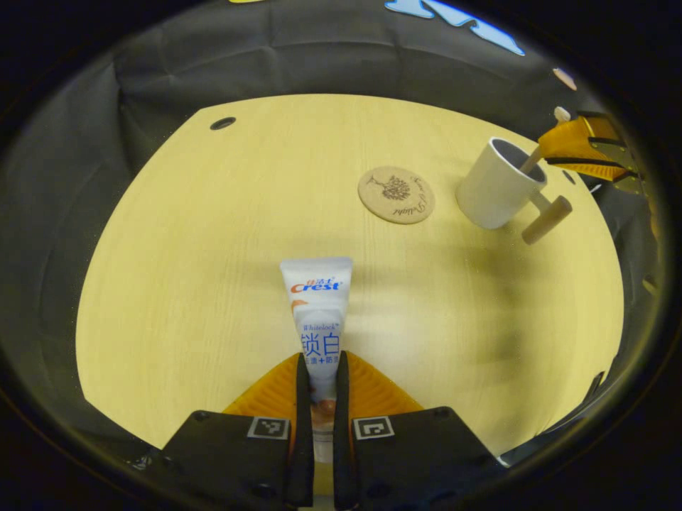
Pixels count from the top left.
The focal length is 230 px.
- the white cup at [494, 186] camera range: 7.0 inches
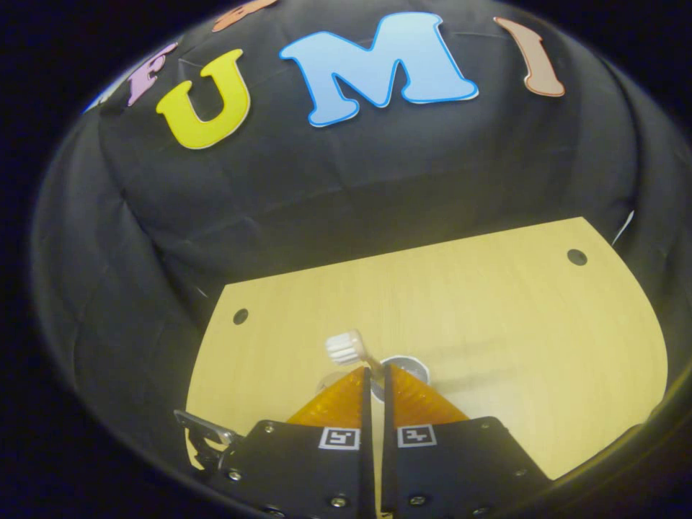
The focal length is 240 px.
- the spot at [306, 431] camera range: 2.6 inches
